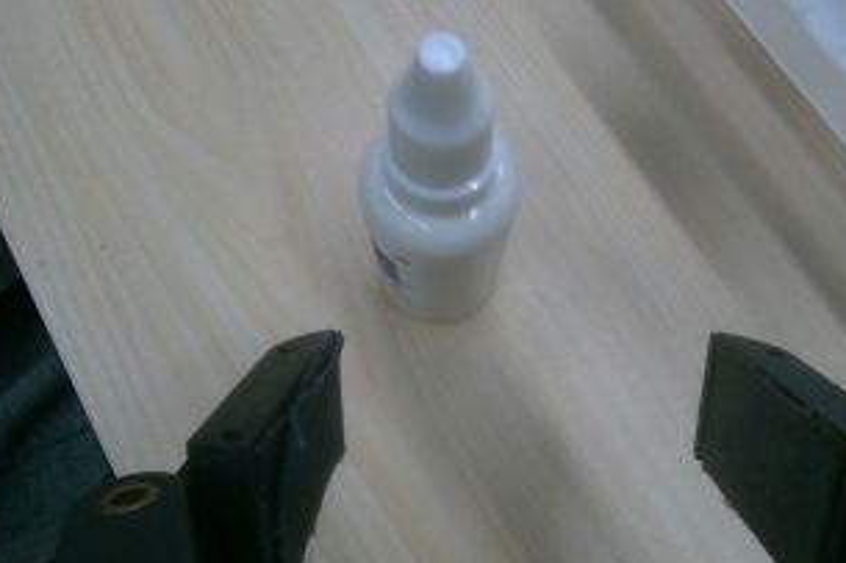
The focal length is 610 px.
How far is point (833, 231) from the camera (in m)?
0.167
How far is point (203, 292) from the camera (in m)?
0.154
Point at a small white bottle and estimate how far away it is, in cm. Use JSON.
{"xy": [439, 173], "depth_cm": 9.5}
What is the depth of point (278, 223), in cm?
15.9
